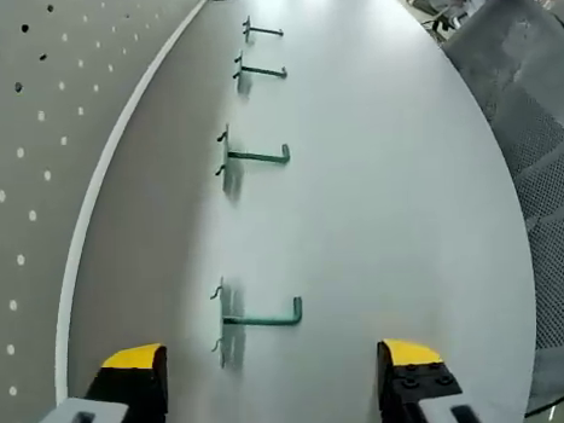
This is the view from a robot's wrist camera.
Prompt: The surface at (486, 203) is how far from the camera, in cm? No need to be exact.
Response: From where the picture was taken, the surface at (486, 203) is about 16 centimetres away.

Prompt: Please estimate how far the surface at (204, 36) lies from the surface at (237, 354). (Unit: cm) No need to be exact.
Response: The Euclidean distance from the surface at (204, 36) to the surface at (237, 354) measures 32 centimetres.

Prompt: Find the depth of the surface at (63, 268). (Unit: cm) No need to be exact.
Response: The range from the camera to the surface at (63, 268) is 12 centimetres.

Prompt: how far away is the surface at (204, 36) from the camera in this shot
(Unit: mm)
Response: From the viewpoint of this photo, the surface at (204, 36) is 241 millimetres away.

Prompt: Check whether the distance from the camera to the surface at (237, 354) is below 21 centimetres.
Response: yes

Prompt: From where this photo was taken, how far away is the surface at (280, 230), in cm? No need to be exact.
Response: In this image, the depth of the surface at (280, 230) is roughly 14 centimetres.

